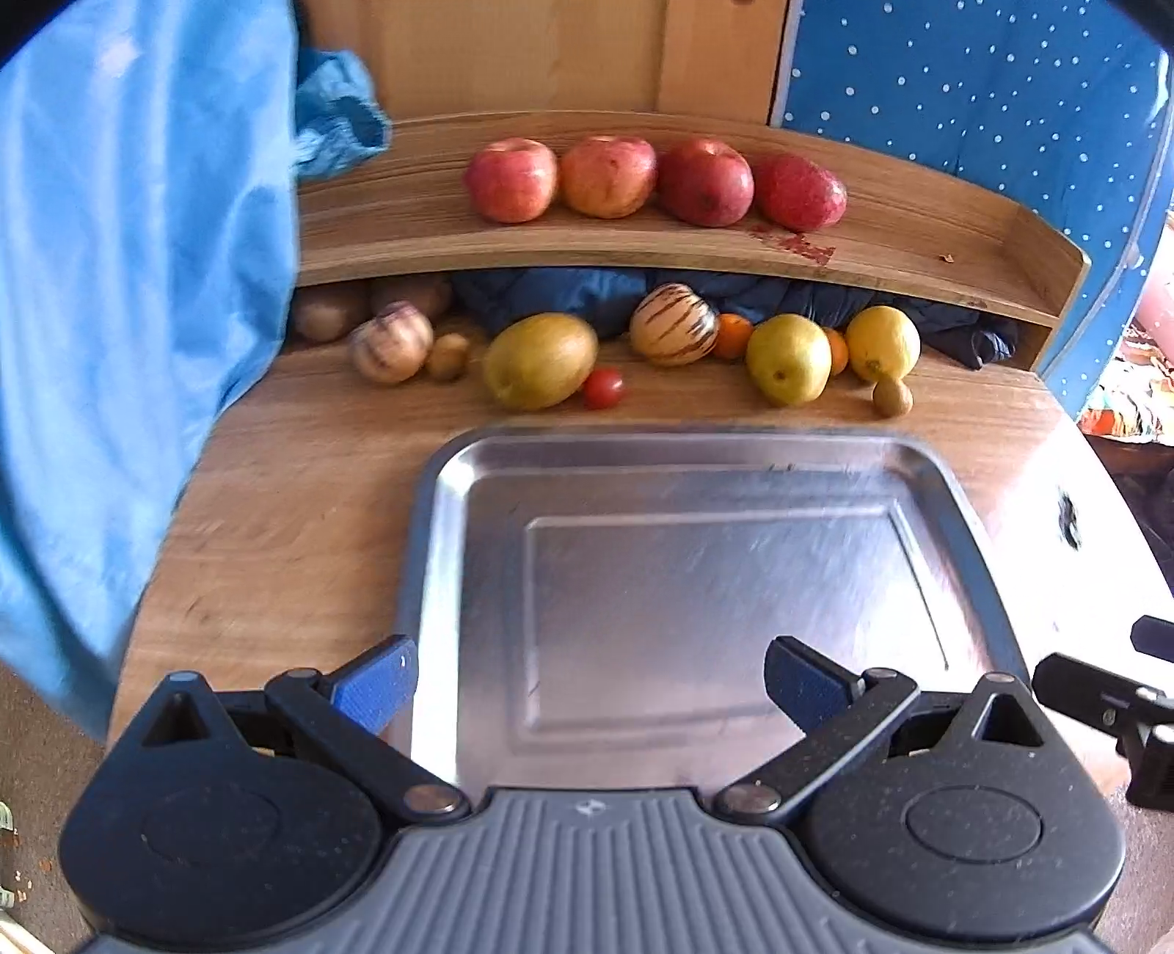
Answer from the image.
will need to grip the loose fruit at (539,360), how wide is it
68 mm
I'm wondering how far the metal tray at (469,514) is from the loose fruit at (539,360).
89 mm
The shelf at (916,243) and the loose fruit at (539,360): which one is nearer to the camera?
the loose fruit
